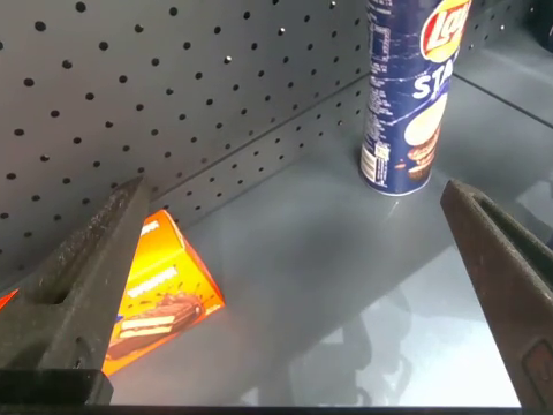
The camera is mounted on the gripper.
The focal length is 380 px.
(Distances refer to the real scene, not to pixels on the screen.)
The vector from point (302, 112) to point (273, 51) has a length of seventy-two millimetres.
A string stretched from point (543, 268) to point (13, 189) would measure two hundred ninety millimetres.
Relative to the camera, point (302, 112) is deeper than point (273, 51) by fifty-seven millimetres.
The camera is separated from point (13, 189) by two hundred fifty-one millimetres.
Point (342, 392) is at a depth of two hundred sixty-one millimetres.
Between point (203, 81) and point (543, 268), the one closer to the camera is point (543, 268).
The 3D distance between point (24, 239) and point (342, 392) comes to two hundred fifty-seven millimetres.
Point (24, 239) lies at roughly two hundred seventy-eight millimetres from the camera.
